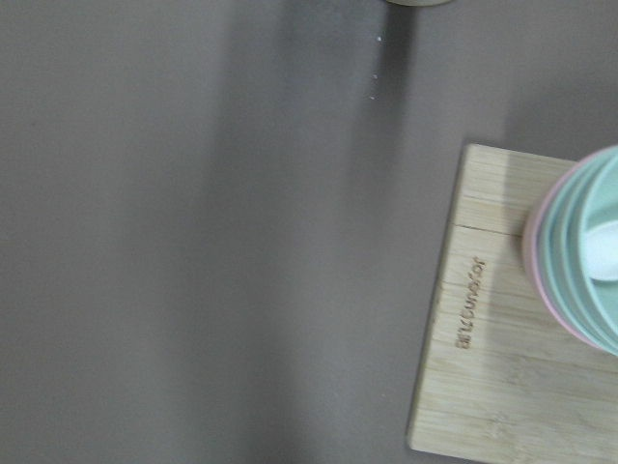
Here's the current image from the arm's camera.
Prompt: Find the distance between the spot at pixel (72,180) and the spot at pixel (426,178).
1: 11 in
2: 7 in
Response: 1

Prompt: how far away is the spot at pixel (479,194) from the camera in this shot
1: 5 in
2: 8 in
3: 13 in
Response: 3

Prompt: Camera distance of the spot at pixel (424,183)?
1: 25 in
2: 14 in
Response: 2

